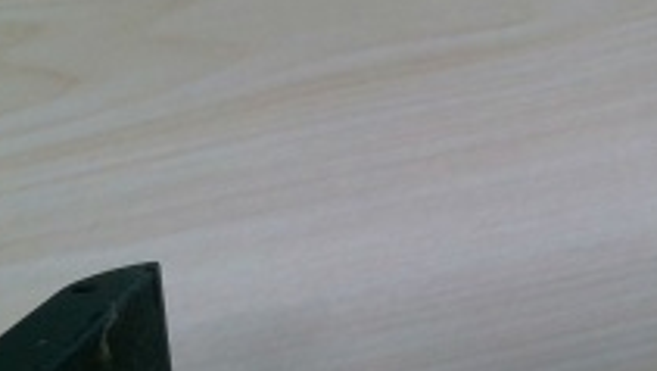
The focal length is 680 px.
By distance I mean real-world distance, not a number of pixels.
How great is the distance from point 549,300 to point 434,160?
1.58 inches

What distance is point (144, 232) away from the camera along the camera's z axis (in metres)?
0.144

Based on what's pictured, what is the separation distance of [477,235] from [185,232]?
2.37 inches

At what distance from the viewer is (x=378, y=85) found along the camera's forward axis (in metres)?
0.162

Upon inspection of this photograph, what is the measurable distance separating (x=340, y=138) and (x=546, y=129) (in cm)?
4.6

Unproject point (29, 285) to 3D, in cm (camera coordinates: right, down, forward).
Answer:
(-5.8, 2.0, 13.8)

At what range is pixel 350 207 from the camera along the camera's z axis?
0.143 meters

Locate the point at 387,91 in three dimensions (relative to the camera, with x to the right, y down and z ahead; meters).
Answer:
(0.014, -0.022, 0.160)

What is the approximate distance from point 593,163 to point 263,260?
7.4 centimetres

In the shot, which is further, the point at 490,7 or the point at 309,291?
the point at 490,7

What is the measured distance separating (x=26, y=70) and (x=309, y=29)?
68mm

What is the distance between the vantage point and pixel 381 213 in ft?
0.463

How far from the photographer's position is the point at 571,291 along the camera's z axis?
0.127 m

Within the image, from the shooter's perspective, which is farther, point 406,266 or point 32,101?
point 32,101

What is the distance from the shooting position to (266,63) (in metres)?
0.169

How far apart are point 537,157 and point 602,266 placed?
0.029 meters

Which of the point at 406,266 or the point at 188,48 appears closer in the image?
the point at 406,266

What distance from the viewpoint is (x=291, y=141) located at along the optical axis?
0.505 ft

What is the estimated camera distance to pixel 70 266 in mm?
140

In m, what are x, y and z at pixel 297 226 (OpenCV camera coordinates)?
(-0.006, 0.009, 0.141)

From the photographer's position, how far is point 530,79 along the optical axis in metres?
0.159
